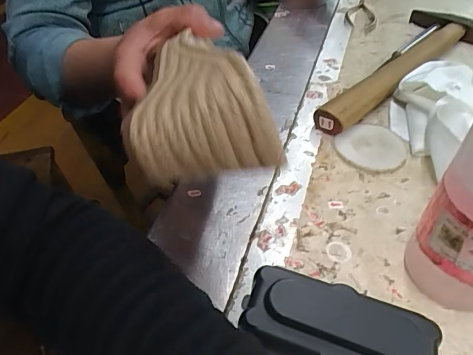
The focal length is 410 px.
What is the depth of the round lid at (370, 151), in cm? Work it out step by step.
Edge pixels: (333, 141), (407, 154)
Actual size ~ 6.5 cm
Size in the image = sqrt((407 - 333)**2 + (154 - 141)**2) = 75 px
Distance from the camera = focal length * actual size / size in the image = 410 * 6.5 / 75 = 35.5 cm
